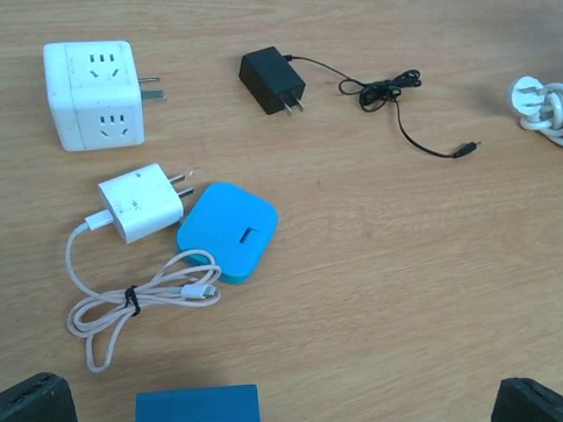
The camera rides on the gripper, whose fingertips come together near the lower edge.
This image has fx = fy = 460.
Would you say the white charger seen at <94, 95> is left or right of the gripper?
Left
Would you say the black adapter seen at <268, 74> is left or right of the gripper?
Left
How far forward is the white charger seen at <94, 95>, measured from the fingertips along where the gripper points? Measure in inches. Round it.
9 inches
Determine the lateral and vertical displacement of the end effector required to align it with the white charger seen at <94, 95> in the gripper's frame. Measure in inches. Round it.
5 inches left, 1 inch up
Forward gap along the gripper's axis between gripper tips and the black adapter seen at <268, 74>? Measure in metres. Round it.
0.33 metres
